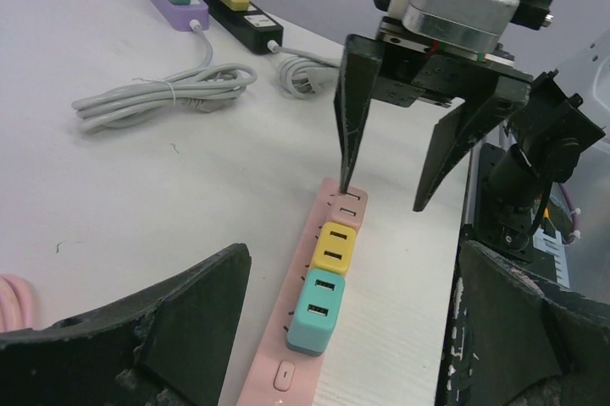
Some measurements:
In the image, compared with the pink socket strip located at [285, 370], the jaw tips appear higher.
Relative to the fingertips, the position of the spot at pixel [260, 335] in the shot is lower.
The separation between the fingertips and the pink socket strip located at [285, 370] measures 5.1 inches.
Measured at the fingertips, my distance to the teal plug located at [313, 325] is 3.4 inches.
